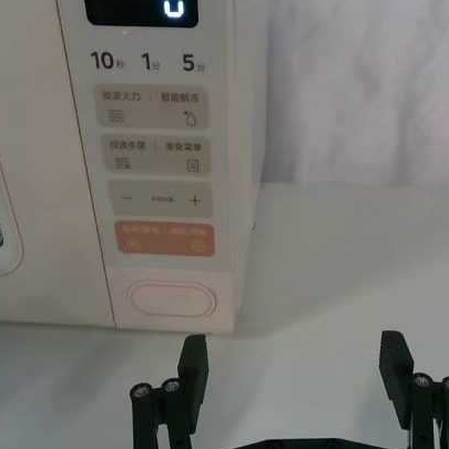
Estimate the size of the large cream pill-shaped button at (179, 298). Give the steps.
Actual size ≈ 5.7 cm
Edges: (127, 296), (215, 301)
Size in pixels = √((215 − 127)² + (301 − 296)²) = 88 px
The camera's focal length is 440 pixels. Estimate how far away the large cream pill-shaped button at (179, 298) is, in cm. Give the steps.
Depth = focal length × actual size ÷ size in pixels = 440 × 5.7 ÷ 88 = 28.5 cm
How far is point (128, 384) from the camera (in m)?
0.27
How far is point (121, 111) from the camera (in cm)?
22.5
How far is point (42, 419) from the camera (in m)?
0.25
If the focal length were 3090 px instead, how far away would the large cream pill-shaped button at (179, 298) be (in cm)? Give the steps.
Depth = focal length × actual size ÷ size in pixels = 3090 × 5.7 ÷ 88 = 200.1 cm
